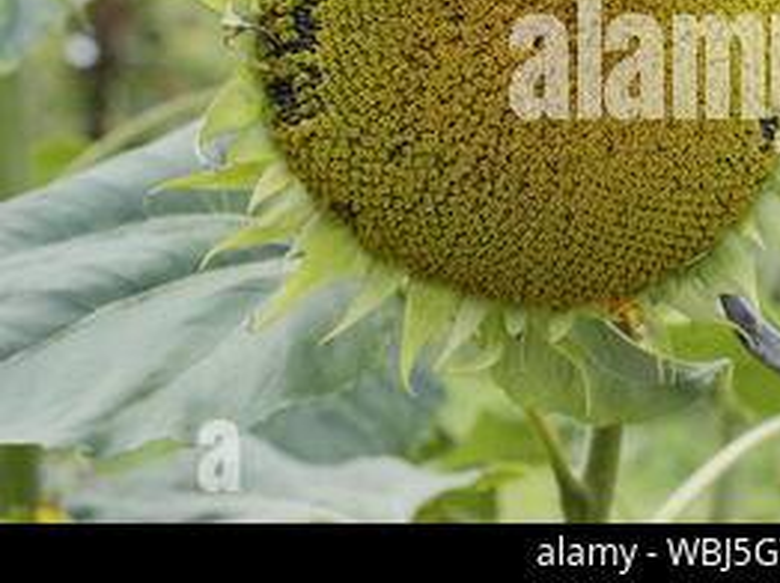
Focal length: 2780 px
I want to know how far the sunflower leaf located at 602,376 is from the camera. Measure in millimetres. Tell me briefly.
The camera sees the sunflower leaf located at 602,376 at a depth of 923 millimetres.
